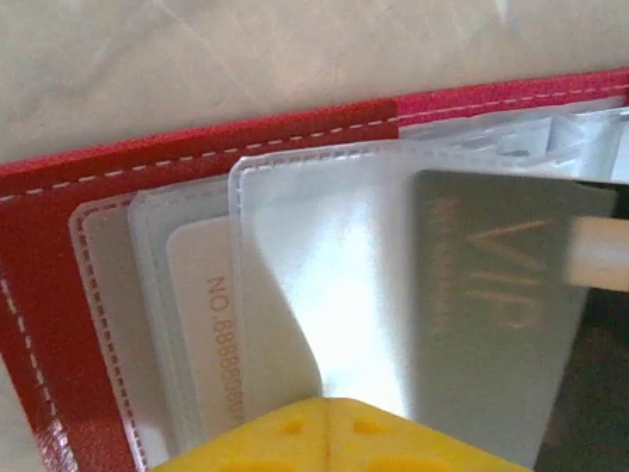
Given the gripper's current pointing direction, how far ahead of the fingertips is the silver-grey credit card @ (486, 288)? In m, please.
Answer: 0.010
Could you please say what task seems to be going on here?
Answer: Handling cards in a card holder
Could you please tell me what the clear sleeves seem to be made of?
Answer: They seem to be made of transparent, flexible plastic.
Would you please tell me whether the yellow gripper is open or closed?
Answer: It looks closed
